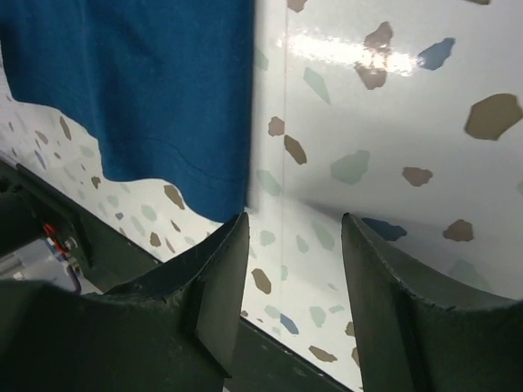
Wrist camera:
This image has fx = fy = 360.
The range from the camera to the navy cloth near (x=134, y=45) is 173 millimetres.
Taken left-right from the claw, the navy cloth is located 79 millimetres left.
